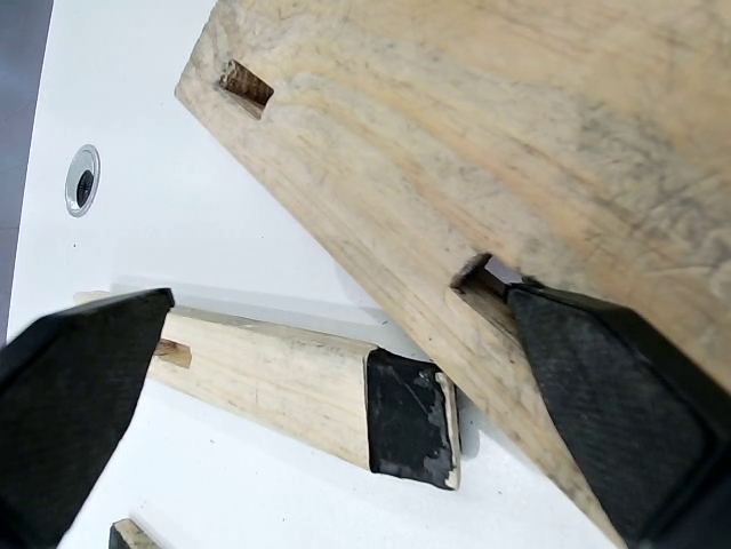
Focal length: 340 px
How much larger is the depth of the point at 479,368 than that of the point at 685,246, in cm?
Roughly 2.2 cm.
depth from camera for the point at 679,174
Give it in cm.
Roughly 6.7 cm.
If I'm looking through this camera, how far away is the point at 387,167, in cm?
Roughly 10.5 cm.
How far does the point at 679,174 sit from the point at 522,253, in cm?
Roughly 3.2 cm.
Please compute the straight-line distance between the point at 72,479 and the point at 435,227. Give it in cm.
Roughly 9.7 cm.
